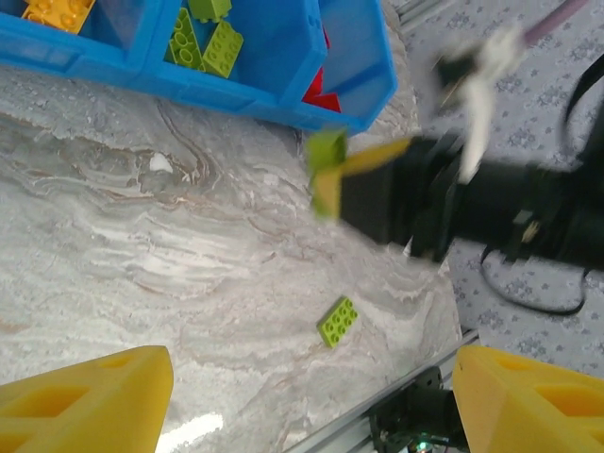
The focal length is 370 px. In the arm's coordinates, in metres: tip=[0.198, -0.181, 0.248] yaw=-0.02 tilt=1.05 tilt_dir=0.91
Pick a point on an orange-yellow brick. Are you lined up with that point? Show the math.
Orange-yellow brick: at (63, 14)
Spot straight below the gripper: (61, 353)
Error right in the picture ≈ -0.050 m
Error up in the picture ≈ 0.241 m
Picture right, in the arm's axes = (cos(yaw), sin(yaw)) = (cos(-0.02), sin(-0.02)) = (1.000, -0.020)
Picture up, in the arm's axes = (-sin(yaw), cos(yaw)) = (0.020, 1.000)
Move = error right · picture right + error up · picture up = -0.050 · (1.000, -0.020) + 0.241 · (0.020, 1.000) = (-0.045, 0.242) m
Target = tip + move = (0.198, -0.181) + (-0.045, 0.242) = (0.153, 0.061) m
Distance to move = √((-0.045)² + 0.242²) = 0.246 m
Lined up (within 0.02 m)? 0.246 ≥ 0.02, so no
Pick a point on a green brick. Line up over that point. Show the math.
Green brick: at (209, 13)
Spot straight below the gripper: (61, 353)
Error right in the picture ≈ 0.062 m
Error up in the picture ≈ 0.329 m
Picture right, in the arm's axes = (cos(yaw), sin(yaw)) = (cos(-0.02), sin(-0.02)) = (1.000, -0.020)
Picture up, in the arm's axes = (-sin(yaw), cos(yaw)) = (0.020, 1.000)
Move = error right · picture right + error up · picture up = 0.062 · (1.000, -0.020) + 0.329 · (0.020, 1.000) = (0.069, 0.328) m
Target = tip + move = (0.198, -0.181) + (0.069, 0.328) = (0.267, 0.147) m
Distance to move = √(0.069² + 0.328²) = 0.335 m
Lined up before moving (within 0.02 m)? 0.335 ≥ 0.02, so no
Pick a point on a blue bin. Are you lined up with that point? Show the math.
Blue bin: at (120, 46)
Spot straight below the gripper: (61, 353)
Error right in the picture ≈ -0.015 m (as if seen from straight overhead; perspective puts the point's pixel right of the landing spot)
Error up in the picture ≈ 0.216 m
Picture right, in the arm's axes = (cos(yaw), sin(yaw)) = (cos(-0.02), sin(-0.02)) = (1.000, -0.020)
Picture up, in the arm's axes = (-sin(yaw), cos(yaw)) = (0.020, 1.000)
Move = error right · picture right + error up · picture up = -0.015 · (1.000, -0.020) + 0.216 · (0.020, 1.000) = (-0.011, 0.216) m
Target = tip + move = (0.198, -0.181) + (-0.011, 0.216) = (0.187, 0.035) m
Distance to move = √((-0.011)² + 0.216²) = 0.216 m
Lined up (within 0.02 m)? 0.216 ≥ 0.02, so no
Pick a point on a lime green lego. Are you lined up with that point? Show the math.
Lime green lego: at (334, 325)
Spot straight below the gripper: (61, 353)
Error right in the picture ≈ 0.281 m
Error up in the picture ≈ 0.033 m
Picture right, in the arm's axes = (cos(yaw), sin(yaw)) = (cos(-0.02), sin(-0.02)) = (1.000, -0.020)
Picture up, in the arm's axes = (-sin(yaw), cos(yaw)) = (0.020, 1.000)
Move = error right · picture right + error up · picture up = 0.281 · (1.000, -0.020) + 0.033 · (0.020, 1.000) = (0.282, 0.027) m
Target = tip + move = (0.198, -0.181) + (0.282, 0.027) = (0.480, -0.154) m
Distance to move = √(0.282² + 0.027²) = 0.283 m
Lined up (within 0.02 m)? 0.283 ≥ 0.02, so no
